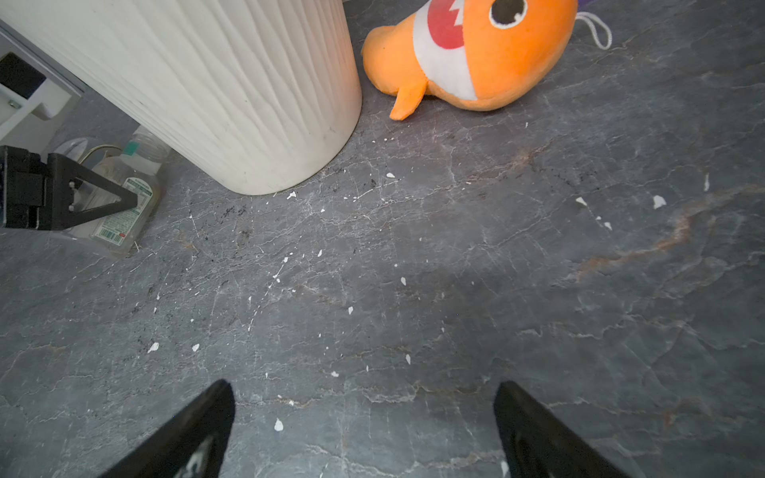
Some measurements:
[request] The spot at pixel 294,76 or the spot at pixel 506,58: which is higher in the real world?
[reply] spot at pixel 294,76
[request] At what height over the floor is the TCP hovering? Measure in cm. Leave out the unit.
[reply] 11.5
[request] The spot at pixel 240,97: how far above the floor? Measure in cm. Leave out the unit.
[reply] 11.0
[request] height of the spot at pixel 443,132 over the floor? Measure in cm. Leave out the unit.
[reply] 0.0
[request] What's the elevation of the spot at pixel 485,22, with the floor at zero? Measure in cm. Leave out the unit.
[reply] 8.8
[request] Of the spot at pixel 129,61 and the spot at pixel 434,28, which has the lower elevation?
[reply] spot at pixel 434,28
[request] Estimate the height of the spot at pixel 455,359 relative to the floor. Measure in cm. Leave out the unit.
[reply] 0.0
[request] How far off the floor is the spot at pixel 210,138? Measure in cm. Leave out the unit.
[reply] 9.1
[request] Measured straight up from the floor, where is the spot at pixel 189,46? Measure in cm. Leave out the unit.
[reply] 15.0
